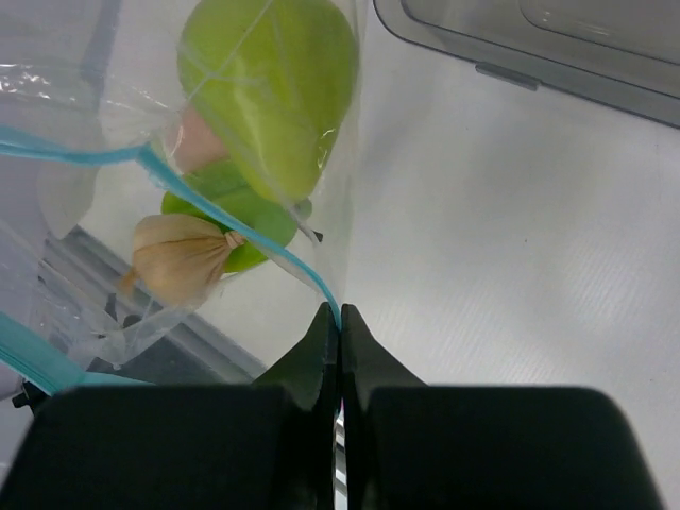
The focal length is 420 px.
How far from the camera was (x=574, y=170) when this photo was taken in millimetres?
283

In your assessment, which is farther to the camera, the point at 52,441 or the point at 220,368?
the point at 220,368

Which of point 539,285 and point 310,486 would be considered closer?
point 310,486

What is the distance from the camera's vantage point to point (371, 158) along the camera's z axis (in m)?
0.353

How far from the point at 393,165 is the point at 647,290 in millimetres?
200

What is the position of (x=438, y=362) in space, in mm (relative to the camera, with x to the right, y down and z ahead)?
(76, 83, 335)

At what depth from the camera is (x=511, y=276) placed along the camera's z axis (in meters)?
0.305

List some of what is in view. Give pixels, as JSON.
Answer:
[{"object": "beige garlic", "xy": [175, 258]}, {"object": "zipper", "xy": [228, 213]}]

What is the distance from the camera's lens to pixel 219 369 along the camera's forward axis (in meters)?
0.450

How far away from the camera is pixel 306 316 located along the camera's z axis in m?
0.394

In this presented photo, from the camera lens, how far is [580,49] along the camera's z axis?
0.276m

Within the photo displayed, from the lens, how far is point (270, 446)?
0.034 metres

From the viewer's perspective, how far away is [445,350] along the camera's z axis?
0.332 meters

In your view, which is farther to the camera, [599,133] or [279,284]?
[279,284]

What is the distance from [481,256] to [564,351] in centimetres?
8.8

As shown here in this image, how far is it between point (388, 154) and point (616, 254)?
0.182m

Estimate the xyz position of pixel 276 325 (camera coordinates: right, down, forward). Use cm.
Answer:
(-6.7, 6.5, 41.1)

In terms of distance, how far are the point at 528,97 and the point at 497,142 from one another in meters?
0.037
